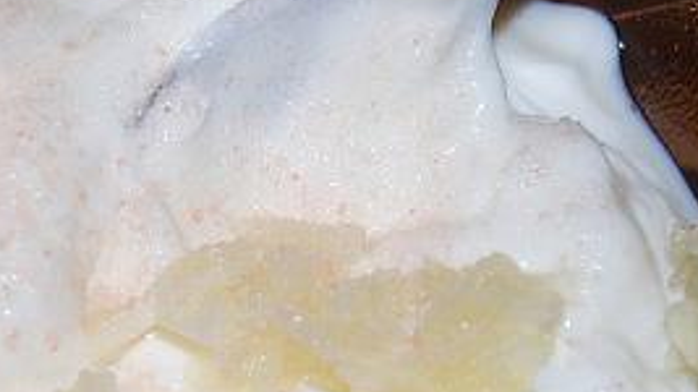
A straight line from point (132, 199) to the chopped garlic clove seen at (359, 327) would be 2.6 cm long.
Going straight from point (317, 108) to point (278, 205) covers 1.0 cm.
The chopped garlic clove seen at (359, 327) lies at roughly 24.1 cm from the camera.
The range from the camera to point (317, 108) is 25.7 cm.
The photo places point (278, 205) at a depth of 25.4 cm.
